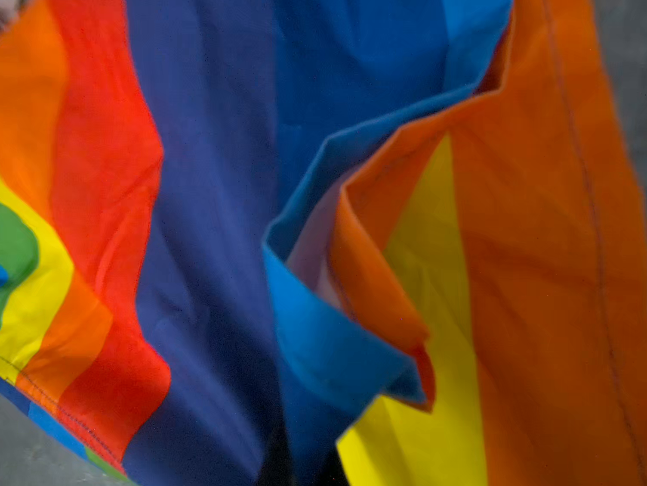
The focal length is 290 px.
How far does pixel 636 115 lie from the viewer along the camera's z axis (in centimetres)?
9.9

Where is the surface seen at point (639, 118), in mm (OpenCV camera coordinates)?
(101, -38, 98)

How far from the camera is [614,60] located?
101 millimetres

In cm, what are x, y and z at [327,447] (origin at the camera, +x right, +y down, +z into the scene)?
(0.1, 4.5, 7.0)

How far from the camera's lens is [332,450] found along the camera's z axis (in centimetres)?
7.0

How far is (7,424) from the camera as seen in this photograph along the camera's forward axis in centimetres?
40.9

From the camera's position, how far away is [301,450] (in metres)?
0.07

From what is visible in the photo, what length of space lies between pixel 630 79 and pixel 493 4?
6.2cm

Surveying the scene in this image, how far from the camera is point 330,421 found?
0.08 metres

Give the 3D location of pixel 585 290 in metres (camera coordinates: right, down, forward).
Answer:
(0.113, 0.019, 0.134)

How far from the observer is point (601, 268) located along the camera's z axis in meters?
0.13

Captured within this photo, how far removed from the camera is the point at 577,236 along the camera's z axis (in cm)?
13.2

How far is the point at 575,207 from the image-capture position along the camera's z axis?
0.13 m
